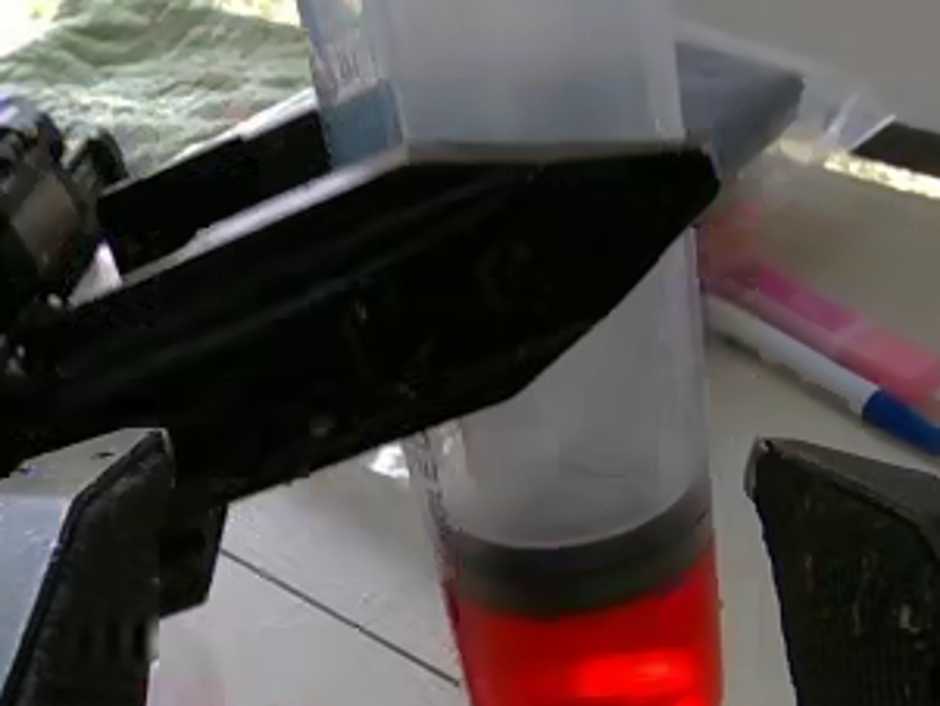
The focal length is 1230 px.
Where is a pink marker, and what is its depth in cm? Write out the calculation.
Position in the image: (772, 295)
Edges: (716, 266), (938, 387)
Span in the image = sqrt((938 - 716)**2 + (387 - 266)**2) = 253 px
Actual span ~ 10.3 cm
Depth = focal length * actual span / span in the image = 1230 * 10.3 / 253 = 50.1 cm
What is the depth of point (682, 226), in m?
0.12
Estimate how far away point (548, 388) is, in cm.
12.5
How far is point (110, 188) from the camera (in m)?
0.16
